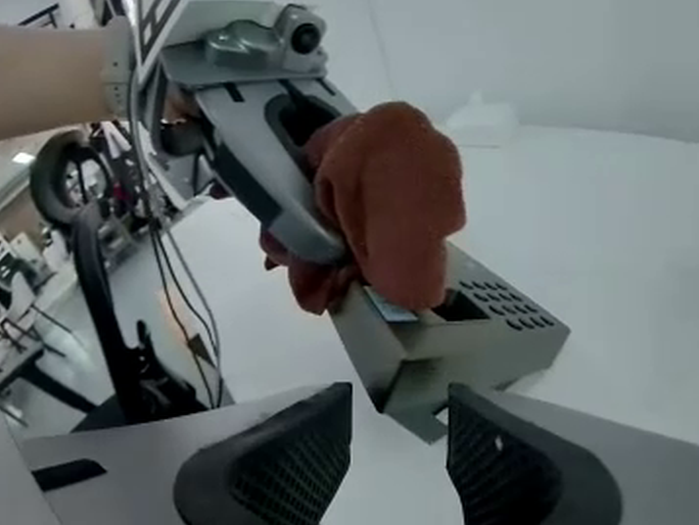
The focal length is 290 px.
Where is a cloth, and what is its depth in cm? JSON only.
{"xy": [386, 171], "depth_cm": 10.3}
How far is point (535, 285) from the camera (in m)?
0.24
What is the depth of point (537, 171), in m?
0.37
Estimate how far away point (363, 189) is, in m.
0.11
